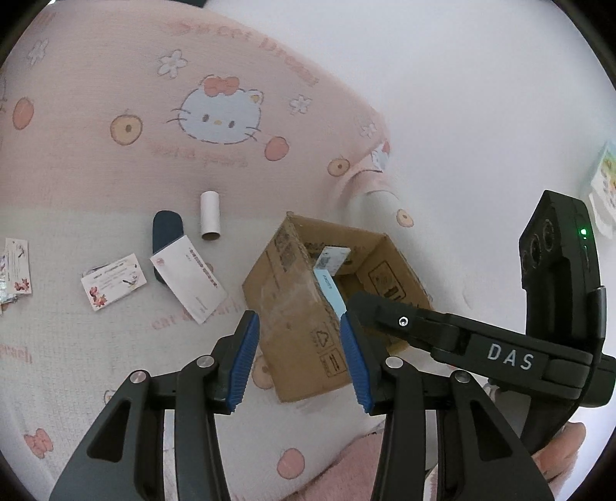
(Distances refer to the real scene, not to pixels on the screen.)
- pixel (219,239) → pixel (475,344) length: 20 inches.
- Euclidean distance pixel (242,414) to pixel (184,251): 11 inches.
- straight-line distance pixel (382,421) to pixel (353,349): 19 inches.
- viewer distance to pixel (382,421): 16 inches.
- larger camera distance pixel (219,239) or pixel (184,251): Pixel (219,239).
